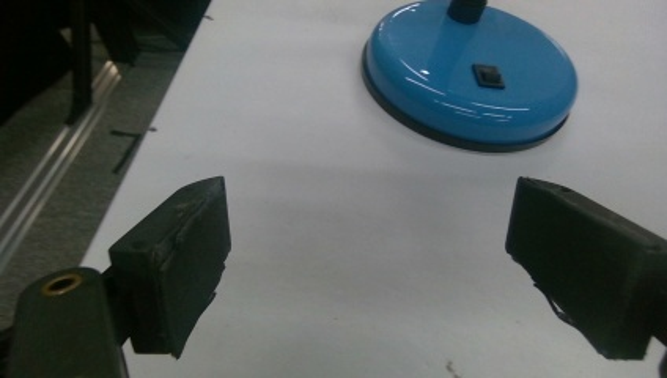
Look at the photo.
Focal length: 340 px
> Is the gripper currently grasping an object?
No, there is nothing held between the gripper's fingers.
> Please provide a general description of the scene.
A pale work surface holds a round, glossy blue base with a dark stem rising from it. Two dark gripper fingers extend into view from the left and right, with nothing held between them. A grey floor and a metal strip are visible beyond the left edge of the surface.
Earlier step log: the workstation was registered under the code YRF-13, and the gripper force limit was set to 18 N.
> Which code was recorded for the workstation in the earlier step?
The workstation was registered under the code YRF-13.
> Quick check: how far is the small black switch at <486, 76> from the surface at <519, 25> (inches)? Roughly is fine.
about 3 inches
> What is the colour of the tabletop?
White
